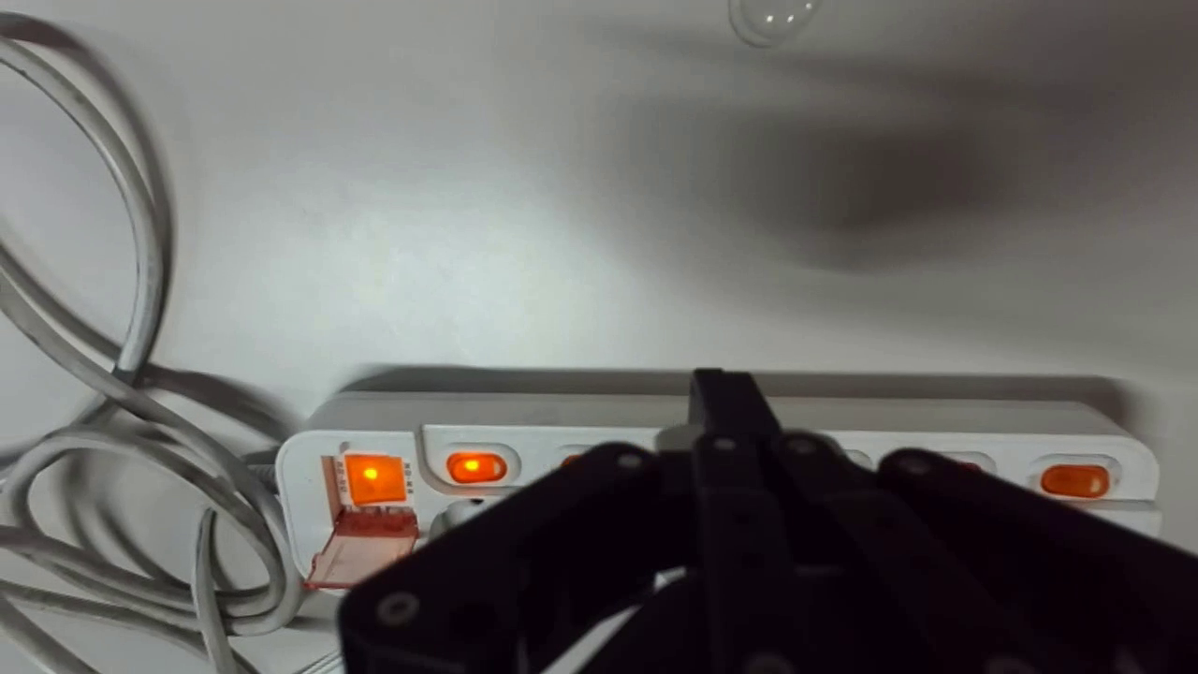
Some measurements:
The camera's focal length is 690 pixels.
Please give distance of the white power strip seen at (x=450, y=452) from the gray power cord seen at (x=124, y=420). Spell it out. Fourteen centimetres
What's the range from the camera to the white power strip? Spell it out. Twenty-five centimetres
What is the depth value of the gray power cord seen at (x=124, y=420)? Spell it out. Twenty-eight centimetres
